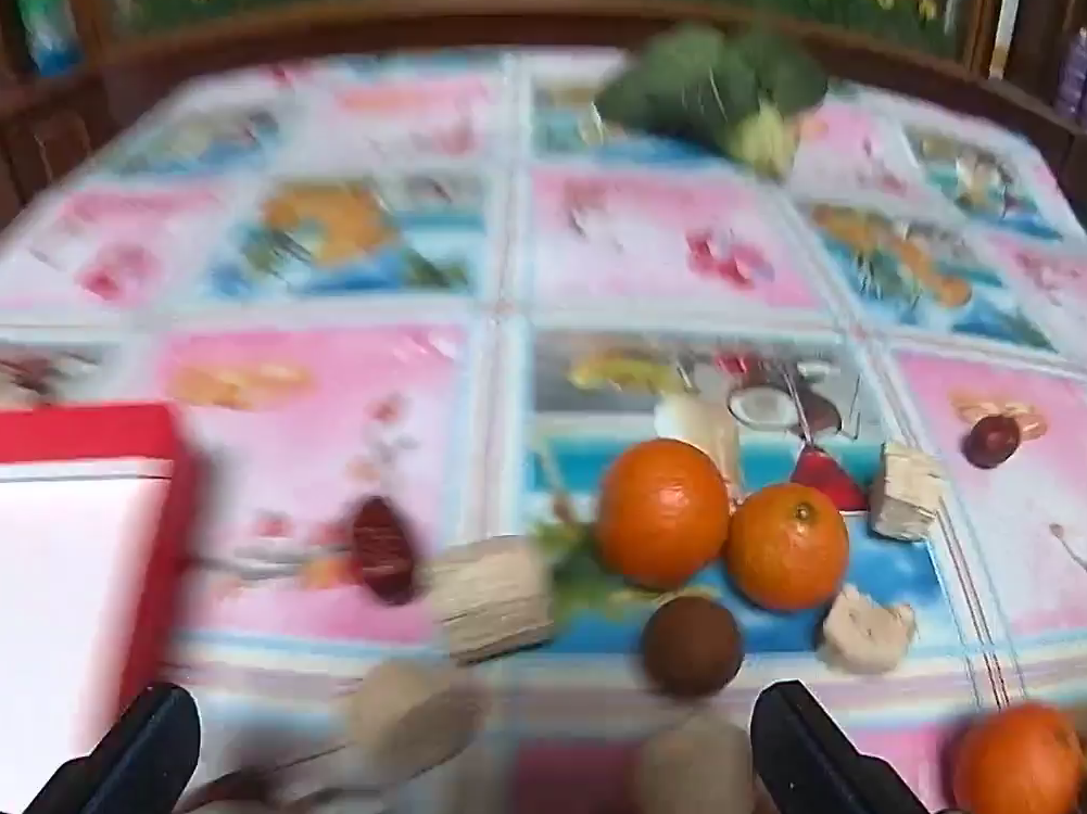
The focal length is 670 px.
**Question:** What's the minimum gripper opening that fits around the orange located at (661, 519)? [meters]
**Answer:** Around 0.031 meters

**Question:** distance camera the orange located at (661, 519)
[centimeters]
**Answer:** Around 14.7 centimeters

